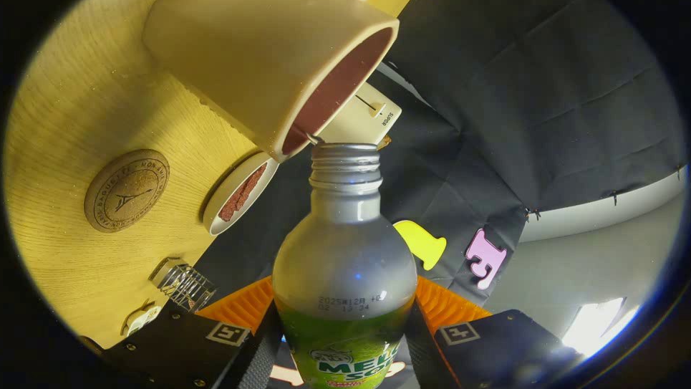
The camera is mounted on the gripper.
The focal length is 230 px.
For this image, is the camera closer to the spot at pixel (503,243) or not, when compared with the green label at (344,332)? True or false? false
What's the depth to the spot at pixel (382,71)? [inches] 35.0 inches
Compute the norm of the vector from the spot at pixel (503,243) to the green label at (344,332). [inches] 51.8 inches
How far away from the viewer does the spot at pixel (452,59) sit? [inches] 26.5 inches
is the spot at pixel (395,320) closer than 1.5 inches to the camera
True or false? false
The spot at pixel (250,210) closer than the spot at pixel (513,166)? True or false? true
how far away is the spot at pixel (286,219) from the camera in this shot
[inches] 27.0 inches
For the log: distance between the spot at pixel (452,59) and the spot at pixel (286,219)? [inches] 34.6 inches
